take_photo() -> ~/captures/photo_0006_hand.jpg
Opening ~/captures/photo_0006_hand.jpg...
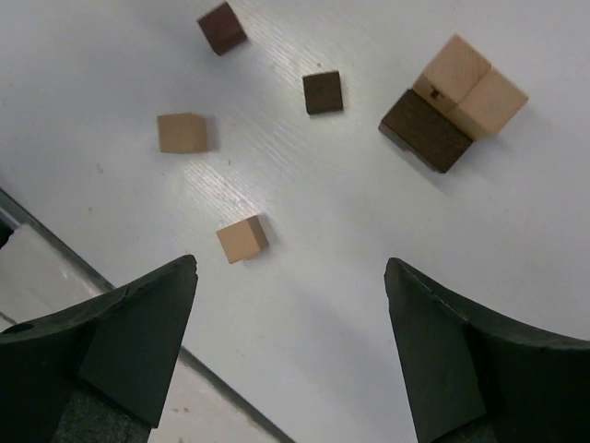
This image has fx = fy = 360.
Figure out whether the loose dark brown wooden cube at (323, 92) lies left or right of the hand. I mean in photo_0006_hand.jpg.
right
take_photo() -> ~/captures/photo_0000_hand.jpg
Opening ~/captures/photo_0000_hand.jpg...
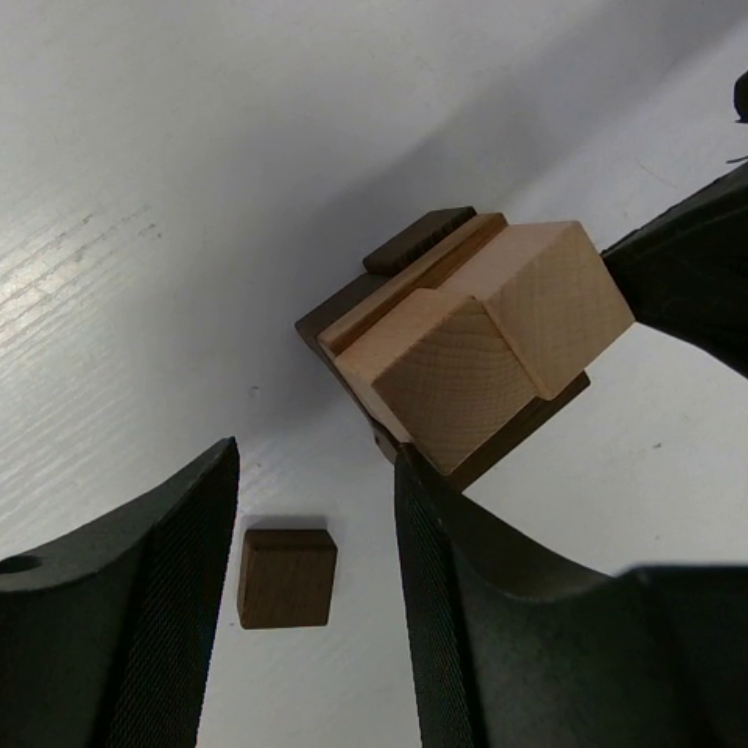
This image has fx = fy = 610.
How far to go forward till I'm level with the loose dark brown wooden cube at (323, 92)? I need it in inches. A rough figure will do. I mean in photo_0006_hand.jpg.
around 7 in
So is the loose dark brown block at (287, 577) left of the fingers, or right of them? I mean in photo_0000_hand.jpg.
left
